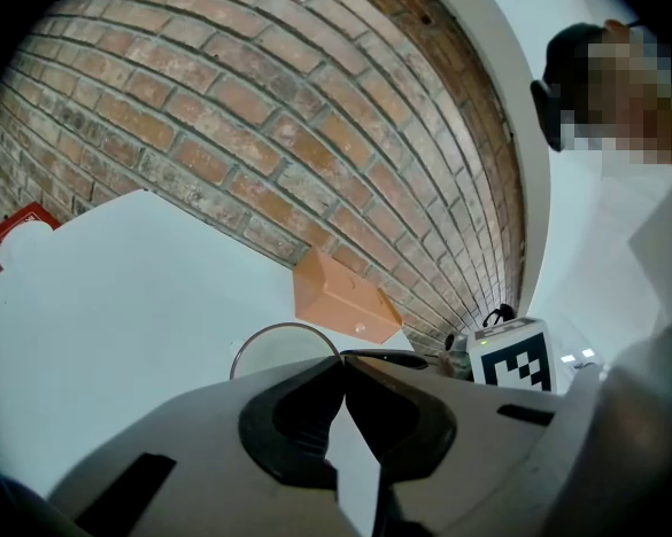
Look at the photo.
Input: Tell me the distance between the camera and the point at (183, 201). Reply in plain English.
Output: Depth: 23.9 cm.
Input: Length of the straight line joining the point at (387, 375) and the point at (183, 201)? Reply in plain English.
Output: Around 37.9 cm, point to point.
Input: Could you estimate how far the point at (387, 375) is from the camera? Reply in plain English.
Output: Roughly 7.3 cm.
